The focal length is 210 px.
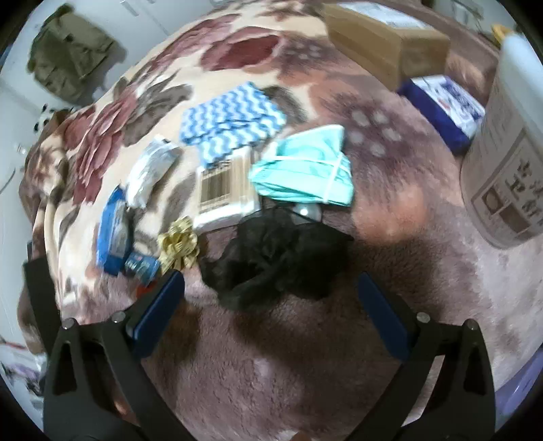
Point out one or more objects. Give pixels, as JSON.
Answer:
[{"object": "white tub", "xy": [506, 142]}, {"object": "black mesh pouf", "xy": [275, 261]}, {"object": "cardboard box", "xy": [387, 40]}]

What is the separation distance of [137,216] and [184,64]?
1.432ft

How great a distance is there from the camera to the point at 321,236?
14.5 cm

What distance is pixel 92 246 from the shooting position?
29.5cm

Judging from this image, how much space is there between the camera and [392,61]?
0.472 ft

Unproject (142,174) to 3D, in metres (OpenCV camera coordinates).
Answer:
(-0.154, -0.051, 0.219)

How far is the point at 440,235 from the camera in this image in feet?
0.403

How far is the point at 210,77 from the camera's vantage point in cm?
29.5

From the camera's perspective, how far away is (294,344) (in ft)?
0.445

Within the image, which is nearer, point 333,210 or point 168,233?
point 333,210

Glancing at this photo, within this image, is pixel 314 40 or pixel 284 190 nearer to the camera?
pixel 284 190

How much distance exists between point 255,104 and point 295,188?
13.7 centimetres

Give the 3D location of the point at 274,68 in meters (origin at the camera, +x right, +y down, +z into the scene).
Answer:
(0.009, -0.227, 0.261)

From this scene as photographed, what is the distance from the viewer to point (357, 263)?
0.146m

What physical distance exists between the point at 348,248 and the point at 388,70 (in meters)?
0.198

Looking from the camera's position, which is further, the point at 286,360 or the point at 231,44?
the point at 231,44

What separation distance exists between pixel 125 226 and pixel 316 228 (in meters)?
0.247

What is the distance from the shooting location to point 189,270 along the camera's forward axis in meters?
0.213
